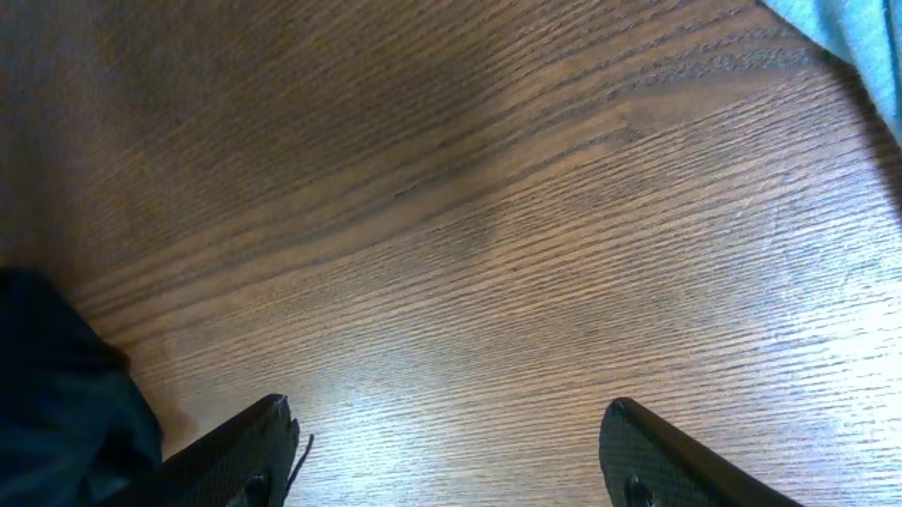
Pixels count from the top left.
From the hand camera, give the navy garment near [79, 428]'s vertical offset from the gripper centerline.
Answer: 10.3 centimetres down
Moving forward 20 centimetres along where it's aimed, does the hand stay short of the navy garment near [79, 428]? Reply YES or NO.
Answer: NO
fingers -> the fabric near [853, 27]: lateral, vertical, depth?
Answer: 8.7 centimetres right, 7.5 centimetres up, 3.8 centimetres forward
Figure out whether the navy garment near [79, 428] lies left or right of the hand.
Answer: left
